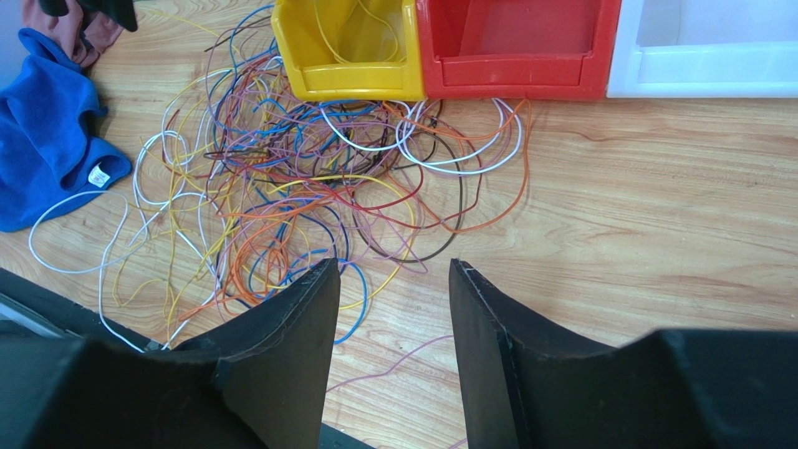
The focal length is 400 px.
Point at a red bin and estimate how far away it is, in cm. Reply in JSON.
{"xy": [527, 63], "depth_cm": 25.8}
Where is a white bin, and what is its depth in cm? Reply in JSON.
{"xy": [699, 47], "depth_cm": 22.0}
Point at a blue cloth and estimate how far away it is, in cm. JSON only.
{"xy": [57, 158], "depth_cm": 50.0}
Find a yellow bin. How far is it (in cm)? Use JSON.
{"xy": [347, 39], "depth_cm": 37.5}
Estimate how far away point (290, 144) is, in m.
0.376
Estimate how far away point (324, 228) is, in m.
0.345
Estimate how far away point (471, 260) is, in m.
0.291
